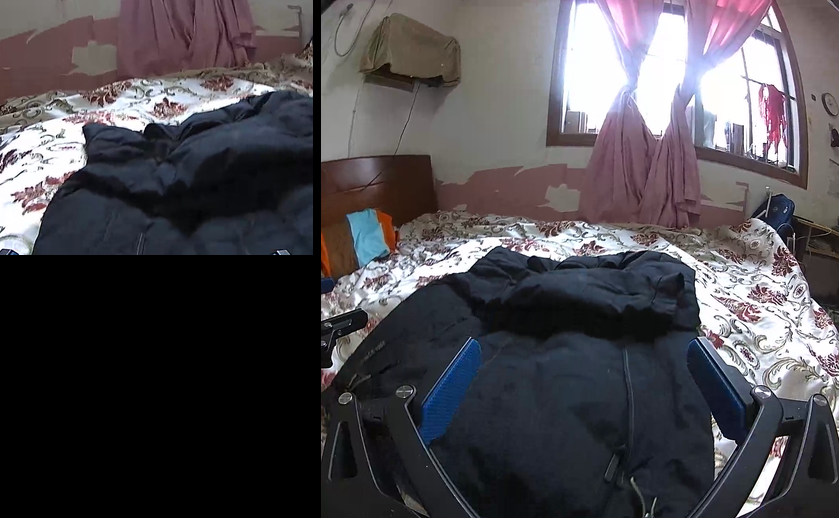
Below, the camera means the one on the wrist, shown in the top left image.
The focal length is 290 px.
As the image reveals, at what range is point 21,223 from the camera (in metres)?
0.313

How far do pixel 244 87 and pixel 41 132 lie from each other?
0.689 m

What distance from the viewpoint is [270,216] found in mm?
314

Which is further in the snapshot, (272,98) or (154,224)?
(272,98)

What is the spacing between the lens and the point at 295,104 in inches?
20.24

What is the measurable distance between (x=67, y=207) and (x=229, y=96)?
2.668 ft

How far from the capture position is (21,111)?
3.405 ft

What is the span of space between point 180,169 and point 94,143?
0.154 metres

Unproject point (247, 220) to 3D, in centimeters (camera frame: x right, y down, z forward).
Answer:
(10.9, 10.6, 31.9)

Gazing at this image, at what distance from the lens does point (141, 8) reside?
128.5 cm

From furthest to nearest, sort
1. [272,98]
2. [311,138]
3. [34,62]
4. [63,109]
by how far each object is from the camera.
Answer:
[34,62]
[63,109]
[272,98]
[311,138]

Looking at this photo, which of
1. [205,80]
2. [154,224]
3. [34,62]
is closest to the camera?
[154,224]

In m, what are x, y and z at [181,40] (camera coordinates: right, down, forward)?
(0.120, -0.418, 1.349)

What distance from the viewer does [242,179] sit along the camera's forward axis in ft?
1.192

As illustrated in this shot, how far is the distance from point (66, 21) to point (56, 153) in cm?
96.7

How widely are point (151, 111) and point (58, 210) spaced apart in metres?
0.673

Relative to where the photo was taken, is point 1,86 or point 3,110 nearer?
point 3,110

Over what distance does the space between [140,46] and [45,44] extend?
1.509ft

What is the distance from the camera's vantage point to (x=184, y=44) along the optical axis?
136.1 cm

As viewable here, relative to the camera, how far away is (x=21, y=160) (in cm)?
53.4

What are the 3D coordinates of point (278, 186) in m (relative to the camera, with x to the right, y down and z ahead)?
(0.159, 0.071, 0.347)

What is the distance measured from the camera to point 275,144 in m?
0.373

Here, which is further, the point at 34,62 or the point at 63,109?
the point at 34,62
